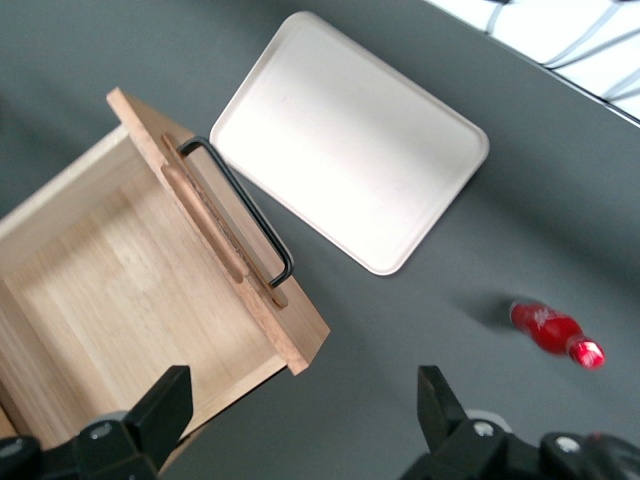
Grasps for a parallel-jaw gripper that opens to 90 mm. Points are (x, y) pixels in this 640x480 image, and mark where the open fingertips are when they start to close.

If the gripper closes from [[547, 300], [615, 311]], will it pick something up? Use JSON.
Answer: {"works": false, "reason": "misses"}

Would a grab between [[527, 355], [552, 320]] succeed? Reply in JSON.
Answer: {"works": false, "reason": "misses"}

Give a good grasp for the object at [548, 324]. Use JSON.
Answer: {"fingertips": [[560, 362], [588, 328]]}

